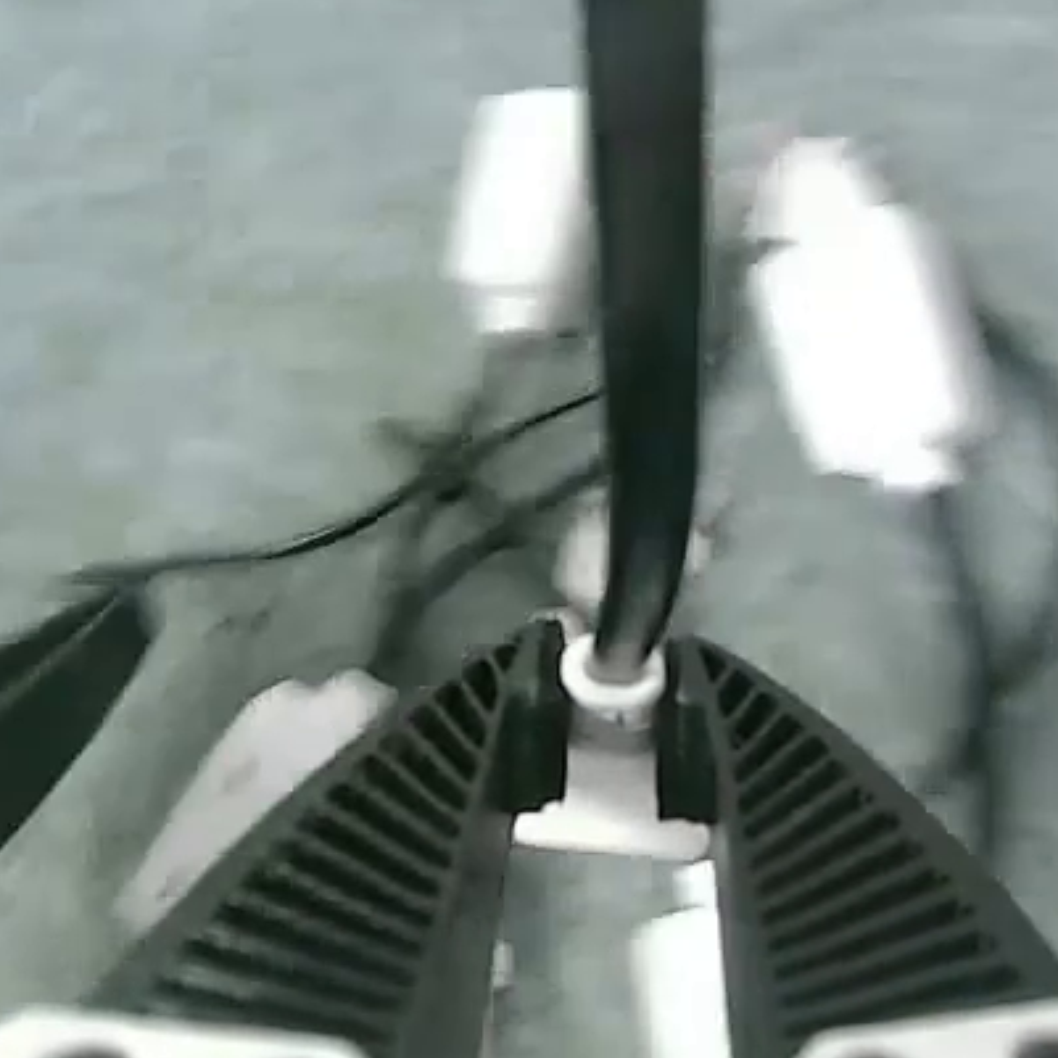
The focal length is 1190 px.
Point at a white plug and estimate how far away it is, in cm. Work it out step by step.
Location: (523, 199)
Edge pixels: (519, 93), (519, 333)
Size in pixels = 333 - 93 = 240 px
Real size ≈ 5.2 cm
Depth = focal length × real size / size in pixels = 1190 × 5.2 / 240 = 25.8 cm
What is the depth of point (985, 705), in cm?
22.4
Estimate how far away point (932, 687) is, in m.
0.23
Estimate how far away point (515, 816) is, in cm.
11.4
